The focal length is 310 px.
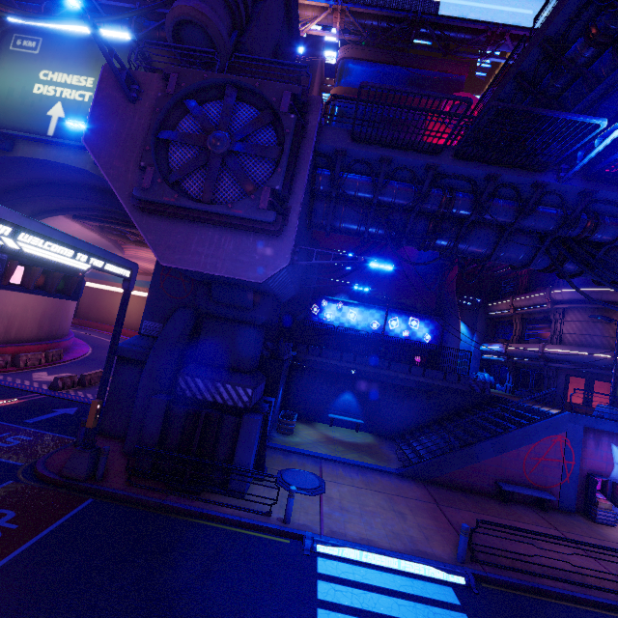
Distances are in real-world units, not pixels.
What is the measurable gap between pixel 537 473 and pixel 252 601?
15.1 m

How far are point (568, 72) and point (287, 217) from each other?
41.0ft

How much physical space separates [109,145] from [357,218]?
8712mm

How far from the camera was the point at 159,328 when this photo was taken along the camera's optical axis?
14297 mm

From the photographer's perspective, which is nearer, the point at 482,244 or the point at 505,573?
the point at 505,573

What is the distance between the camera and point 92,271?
57.5 meters

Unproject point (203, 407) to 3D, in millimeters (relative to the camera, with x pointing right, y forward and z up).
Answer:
(-3882, 11344, -3634)

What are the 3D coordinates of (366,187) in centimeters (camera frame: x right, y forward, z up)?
(206, 1106, 434)

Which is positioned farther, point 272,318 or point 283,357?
point 283,357

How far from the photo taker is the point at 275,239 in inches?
368

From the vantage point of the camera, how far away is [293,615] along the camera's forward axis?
678cm

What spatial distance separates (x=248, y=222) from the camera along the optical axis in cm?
866

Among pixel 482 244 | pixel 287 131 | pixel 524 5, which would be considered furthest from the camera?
pixel 524 5

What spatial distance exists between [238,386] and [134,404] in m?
4.52

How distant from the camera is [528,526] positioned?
41.4 ft

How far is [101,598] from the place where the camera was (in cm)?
633

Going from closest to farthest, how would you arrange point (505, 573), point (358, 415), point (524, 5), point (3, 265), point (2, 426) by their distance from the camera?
point (3, 265), point (505, 573), point (2, 426), point (358, 415), point (524, 5)

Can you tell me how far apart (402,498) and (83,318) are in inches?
2580

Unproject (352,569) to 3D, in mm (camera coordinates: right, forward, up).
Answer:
(1215, 8547, -7198)

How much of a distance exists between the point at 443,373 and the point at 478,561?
1368 centimetres

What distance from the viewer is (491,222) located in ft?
37.0

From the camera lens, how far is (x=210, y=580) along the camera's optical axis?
23.9ft

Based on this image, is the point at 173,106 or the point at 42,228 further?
the point at 173,106
